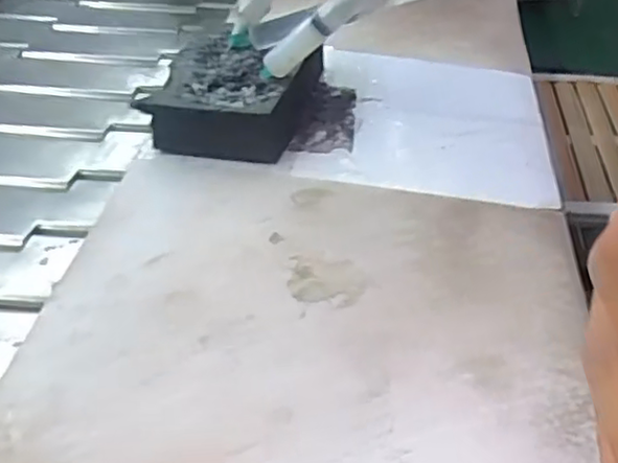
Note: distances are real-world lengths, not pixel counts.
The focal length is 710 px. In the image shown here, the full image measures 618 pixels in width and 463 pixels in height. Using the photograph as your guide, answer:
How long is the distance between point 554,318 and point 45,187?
35.6 centimetres

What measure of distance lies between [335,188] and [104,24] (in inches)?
17.51

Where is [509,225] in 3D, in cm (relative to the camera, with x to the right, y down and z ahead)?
(10.9, -0.3, 37.3)

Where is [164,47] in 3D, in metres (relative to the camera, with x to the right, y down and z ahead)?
(-0.135, -0.175, 0.683)

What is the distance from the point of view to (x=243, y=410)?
0.941 ft

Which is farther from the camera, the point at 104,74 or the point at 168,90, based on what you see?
the point at 104,74

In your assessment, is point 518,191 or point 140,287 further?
point 518,191

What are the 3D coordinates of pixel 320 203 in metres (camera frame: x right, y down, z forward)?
(0.007, -0.016, 0.392)

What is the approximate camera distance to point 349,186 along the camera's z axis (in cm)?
40.2

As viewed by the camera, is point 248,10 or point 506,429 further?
point 248,10

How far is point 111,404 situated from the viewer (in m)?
0.292

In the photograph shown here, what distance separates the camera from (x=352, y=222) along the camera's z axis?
1.239ft

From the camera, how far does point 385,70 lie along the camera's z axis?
51.0cm

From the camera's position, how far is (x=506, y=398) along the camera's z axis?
0.939 ft

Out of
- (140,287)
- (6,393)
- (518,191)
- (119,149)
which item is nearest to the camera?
(6,393)

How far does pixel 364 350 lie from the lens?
30.6 centimetres

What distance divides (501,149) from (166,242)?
210 millimetres

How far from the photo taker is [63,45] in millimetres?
695

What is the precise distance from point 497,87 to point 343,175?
16.8 centimetres

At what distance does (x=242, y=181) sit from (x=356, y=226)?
0.076m

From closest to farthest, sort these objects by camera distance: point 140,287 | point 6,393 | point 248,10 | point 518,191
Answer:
1. point 6,393
2. point 140,287
3. point 518,191
4. point 248,10

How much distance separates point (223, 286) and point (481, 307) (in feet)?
0.398

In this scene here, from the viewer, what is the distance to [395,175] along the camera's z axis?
1.340 feet
